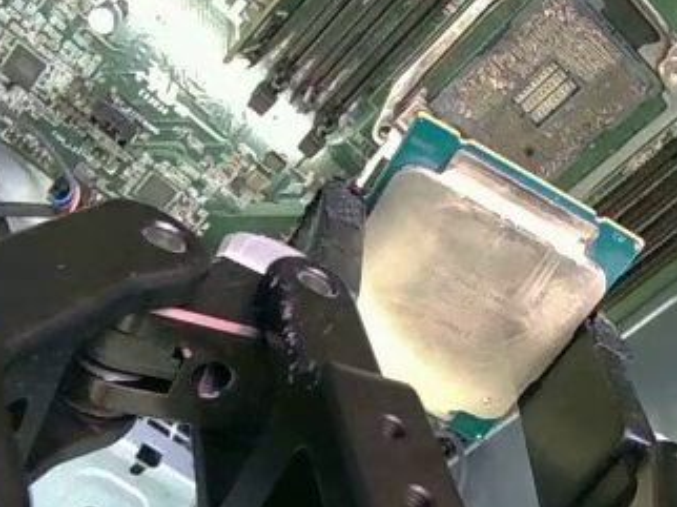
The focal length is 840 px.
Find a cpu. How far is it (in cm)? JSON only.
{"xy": [482, 272], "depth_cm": 14.1}
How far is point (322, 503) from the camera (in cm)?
8.2
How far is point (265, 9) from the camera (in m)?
0.262
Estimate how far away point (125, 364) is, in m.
0.102
